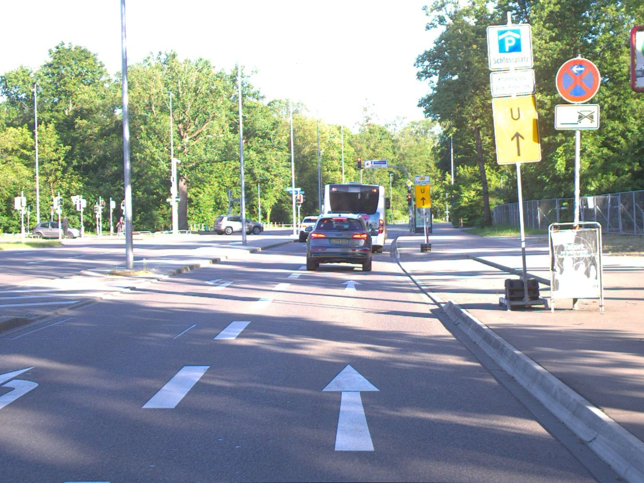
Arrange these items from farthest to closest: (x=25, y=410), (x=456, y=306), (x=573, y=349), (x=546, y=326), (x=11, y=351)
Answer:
1. (x=456, y=306)
2. (x=546, y=326)
3. (x=11, y=351)
4. (x=573, y=349)
5. (x=25, y=410)

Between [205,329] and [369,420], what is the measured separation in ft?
25.5

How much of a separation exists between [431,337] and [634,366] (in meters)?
4.93

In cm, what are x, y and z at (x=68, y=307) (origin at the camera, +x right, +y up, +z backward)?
(-389, -101, -2125)

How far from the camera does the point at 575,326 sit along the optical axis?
1566 centimetres

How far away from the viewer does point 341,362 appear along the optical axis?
13737mm

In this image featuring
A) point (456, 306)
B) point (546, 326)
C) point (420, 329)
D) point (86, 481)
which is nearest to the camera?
point (86, 481)

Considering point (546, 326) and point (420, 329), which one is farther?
point (420, 329)

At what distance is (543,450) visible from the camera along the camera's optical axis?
28.4ft

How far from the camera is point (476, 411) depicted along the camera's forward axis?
1038 centimetres

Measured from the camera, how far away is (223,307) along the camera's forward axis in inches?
858

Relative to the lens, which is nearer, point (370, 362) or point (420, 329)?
point (370, 362)

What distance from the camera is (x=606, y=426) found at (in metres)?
8.84

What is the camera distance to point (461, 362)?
45.1 feet

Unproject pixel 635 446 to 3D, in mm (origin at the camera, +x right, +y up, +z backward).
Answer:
(1827, -1186, -8009)

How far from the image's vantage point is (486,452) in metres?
8.59

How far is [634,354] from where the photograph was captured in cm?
1245

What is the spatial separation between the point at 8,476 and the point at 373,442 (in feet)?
7.85

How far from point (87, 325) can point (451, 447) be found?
10272 mm

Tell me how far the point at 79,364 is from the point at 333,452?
5.60 meters

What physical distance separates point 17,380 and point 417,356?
4.26m

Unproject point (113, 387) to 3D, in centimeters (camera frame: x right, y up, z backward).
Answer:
(-176, -123, -1172)

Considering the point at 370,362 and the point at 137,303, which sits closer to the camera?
the point at 370,362
